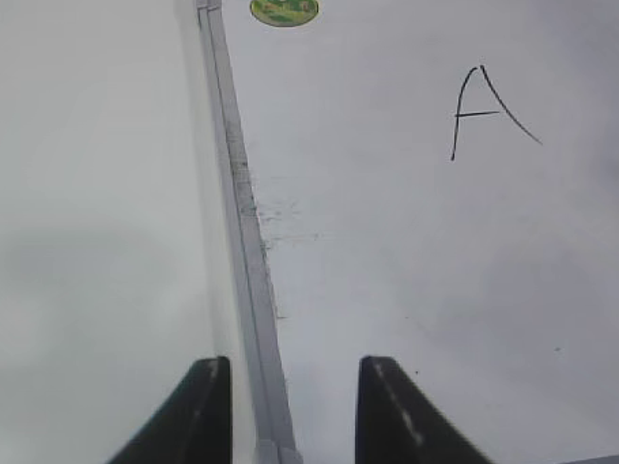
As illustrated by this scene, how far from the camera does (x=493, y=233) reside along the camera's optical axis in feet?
1.319

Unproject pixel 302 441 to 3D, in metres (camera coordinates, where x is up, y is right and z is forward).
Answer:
(-0.099, -0.003, 0.317)

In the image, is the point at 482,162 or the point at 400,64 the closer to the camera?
the point at 482,162

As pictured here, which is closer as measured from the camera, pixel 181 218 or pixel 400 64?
pixel 181 218

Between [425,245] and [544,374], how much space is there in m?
0.095

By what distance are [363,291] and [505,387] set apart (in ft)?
0.284

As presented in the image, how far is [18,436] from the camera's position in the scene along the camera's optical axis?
0.319m

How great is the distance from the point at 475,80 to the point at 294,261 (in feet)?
0.687

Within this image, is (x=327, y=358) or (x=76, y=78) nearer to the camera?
(x=327, y=358)

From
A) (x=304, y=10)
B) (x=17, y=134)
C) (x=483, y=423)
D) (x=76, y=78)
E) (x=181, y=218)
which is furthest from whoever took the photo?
(x=304, y=10)

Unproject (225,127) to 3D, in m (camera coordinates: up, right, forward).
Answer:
(0.071, -0.057, 0.452)

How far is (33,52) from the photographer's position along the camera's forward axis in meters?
0.499

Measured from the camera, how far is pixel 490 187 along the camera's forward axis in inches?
16.74

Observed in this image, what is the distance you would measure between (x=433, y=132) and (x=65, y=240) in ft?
0.809

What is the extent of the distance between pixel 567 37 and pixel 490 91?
97 millimetres

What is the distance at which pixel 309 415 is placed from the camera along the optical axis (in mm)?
325

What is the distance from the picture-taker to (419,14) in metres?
0.538

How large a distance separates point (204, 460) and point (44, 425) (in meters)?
0.267

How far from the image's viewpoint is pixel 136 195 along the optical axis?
0.417 m

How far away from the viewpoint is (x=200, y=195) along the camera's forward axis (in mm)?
420

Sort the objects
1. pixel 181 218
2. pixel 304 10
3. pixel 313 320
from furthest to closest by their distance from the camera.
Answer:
pixel 304 10
pixel 181 218
pixel 313 320

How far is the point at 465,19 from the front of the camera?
535mm

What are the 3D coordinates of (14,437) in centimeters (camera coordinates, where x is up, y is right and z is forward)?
(-9.9, -14.2, 31.9)
